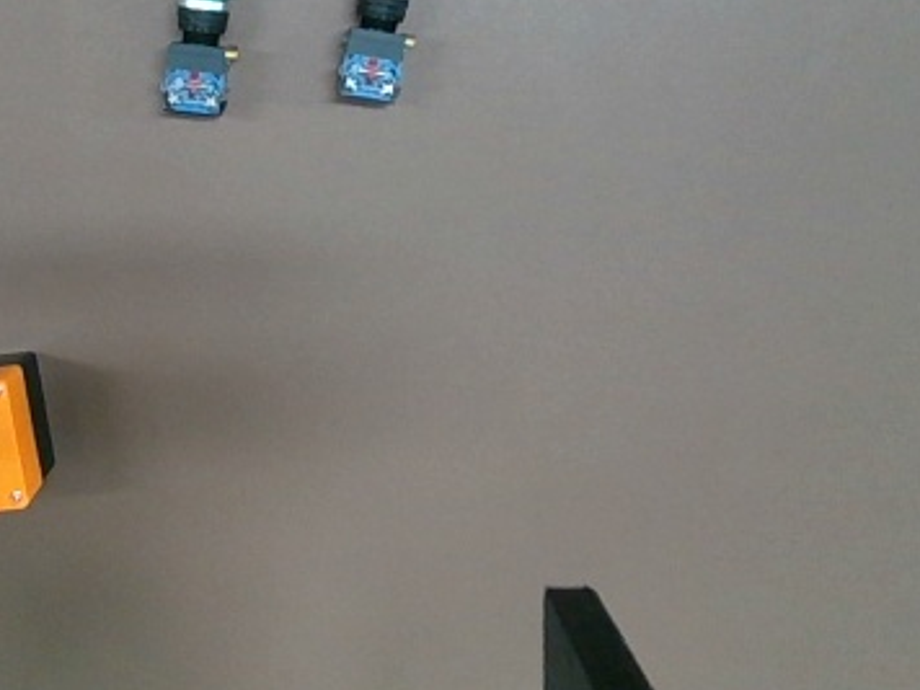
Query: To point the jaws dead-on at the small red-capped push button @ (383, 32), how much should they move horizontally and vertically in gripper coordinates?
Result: The alignment correction needed for the small red-capped push button @ (383, 32) in gripper coordinates is 0.054 metres right and 0.133 metres up.
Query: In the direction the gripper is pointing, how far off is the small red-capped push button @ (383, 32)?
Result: Depth-wise, along the approach, the small red-capped push button @ (383, 32) lies in front of the fingers by 0.427 metres.
